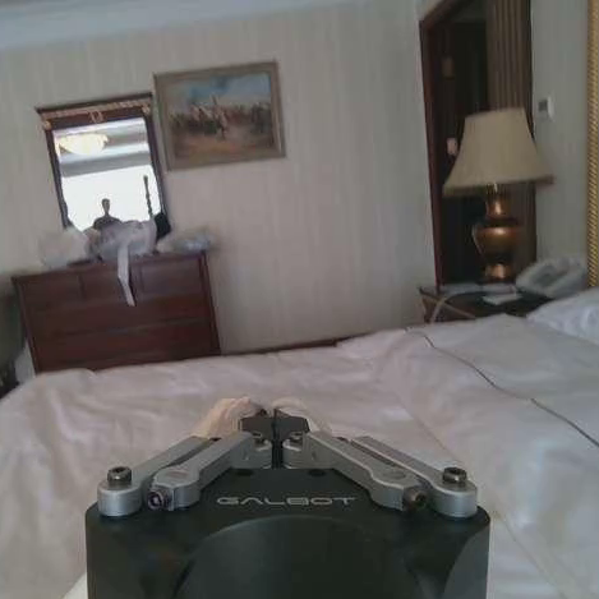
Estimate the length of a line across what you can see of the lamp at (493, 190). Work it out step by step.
Actual size: about 57.2 cm
Opposite edges: (476, 243), (521, 108)
Apparent size = sqrt((521 - 476)^2 + (243 - 108)^2) = 142 px
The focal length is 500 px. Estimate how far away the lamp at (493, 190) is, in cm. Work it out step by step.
Distance = focal length * actual size / apparent size = 500 * 57.2 / 142 = 201.4 cm
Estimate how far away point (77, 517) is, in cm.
79.0
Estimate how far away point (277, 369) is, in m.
1.455
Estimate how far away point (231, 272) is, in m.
3.535
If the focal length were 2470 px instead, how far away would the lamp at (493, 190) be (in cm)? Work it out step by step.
Distance = focal length * actual size / apparent size = 2470 * 57.2 / 142 = 995.0 cm
